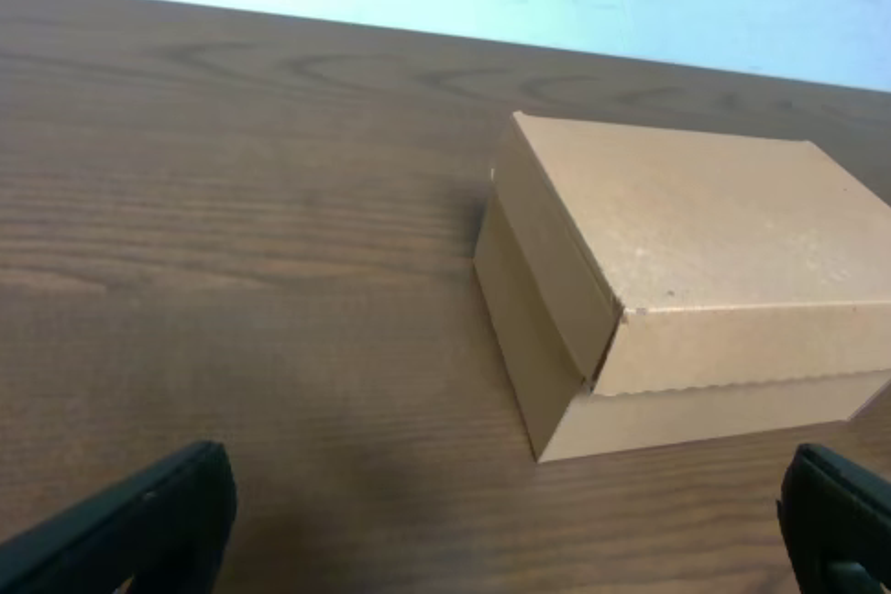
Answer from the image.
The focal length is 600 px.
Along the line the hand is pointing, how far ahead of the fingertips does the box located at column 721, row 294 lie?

11.9 cm.

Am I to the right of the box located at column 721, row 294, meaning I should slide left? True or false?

False.

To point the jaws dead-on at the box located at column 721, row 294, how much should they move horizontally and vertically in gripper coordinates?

8.0 cm right / 3.3 cm down.

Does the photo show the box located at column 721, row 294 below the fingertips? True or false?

False.

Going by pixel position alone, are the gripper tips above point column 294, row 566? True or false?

True.

